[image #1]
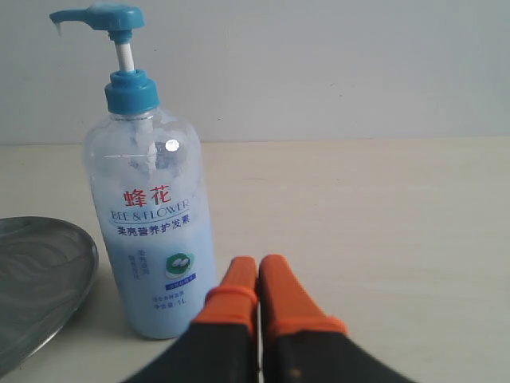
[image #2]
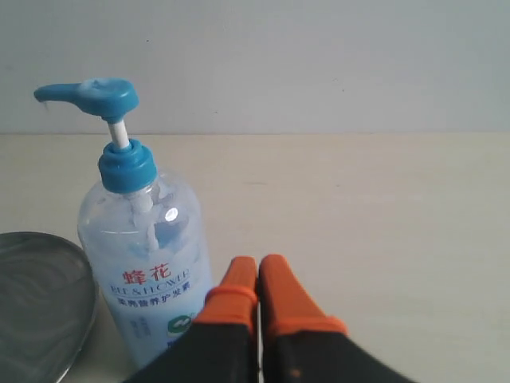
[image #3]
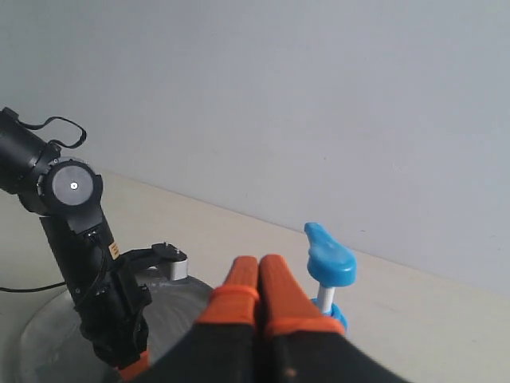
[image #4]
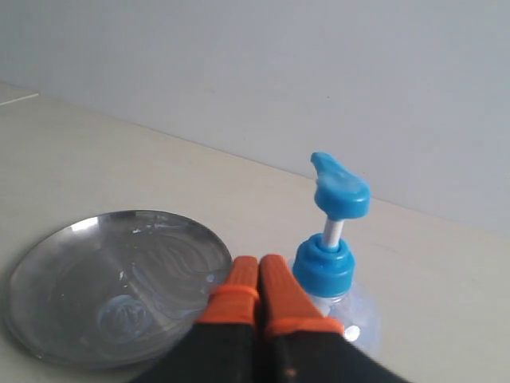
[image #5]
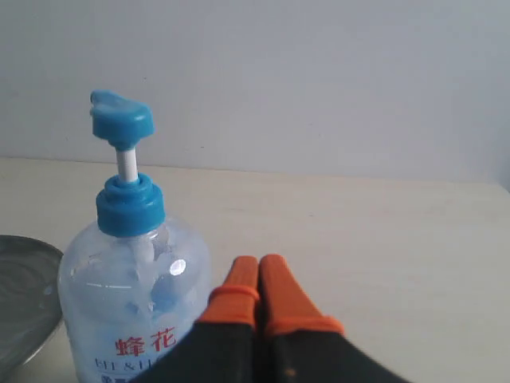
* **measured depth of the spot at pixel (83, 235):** 22.7 cm
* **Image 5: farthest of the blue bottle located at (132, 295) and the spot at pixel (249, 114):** the spot at pixel (249, 114)
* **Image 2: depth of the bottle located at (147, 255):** 25.9 cm
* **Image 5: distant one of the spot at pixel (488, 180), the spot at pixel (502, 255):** the spot at pixel (488, 180)
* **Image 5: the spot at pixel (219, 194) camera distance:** 65.7 cm
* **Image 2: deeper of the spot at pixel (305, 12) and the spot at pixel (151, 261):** the spot at pixel (305, 12)
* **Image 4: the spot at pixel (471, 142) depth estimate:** 61.4 cm
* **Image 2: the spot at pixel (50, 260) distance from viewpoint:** 47.2 cm
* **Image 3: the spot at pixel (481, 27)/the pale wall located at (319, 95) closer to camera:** the spot at pixel (481, 27)
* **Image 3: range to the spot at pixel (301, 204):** 79.0 cm
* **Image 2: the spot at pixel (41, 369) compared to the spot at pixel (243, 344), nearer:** the spot at pixel (243, 344)
